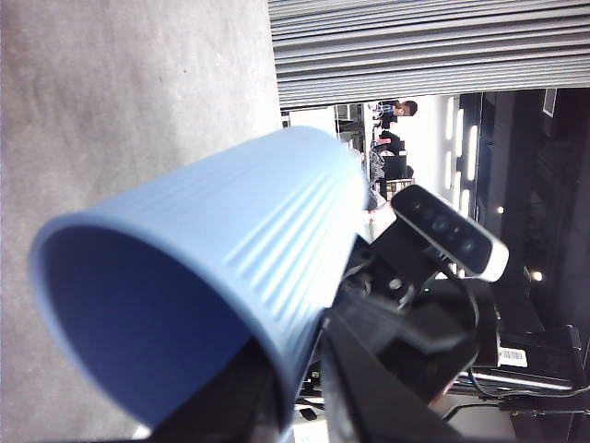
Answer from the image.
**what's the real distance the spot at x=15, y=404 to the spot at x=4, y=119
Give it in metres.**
Estimated: 0.155 m.

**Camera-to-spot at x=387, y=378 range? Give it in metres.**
About 0.083 m from the camera.

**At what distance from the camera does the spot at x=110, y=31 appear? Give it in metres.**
Depth: 0.314 m.

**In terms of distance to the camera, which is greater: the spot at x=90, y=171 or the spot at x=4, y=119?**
The spot at x=90, y=171, by depth.

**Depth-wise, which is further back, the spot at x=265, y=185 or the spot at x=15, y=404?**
That's the spot at x=15, y=404.

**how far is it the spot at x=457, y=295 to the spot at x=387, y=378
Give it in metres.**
0.181 m

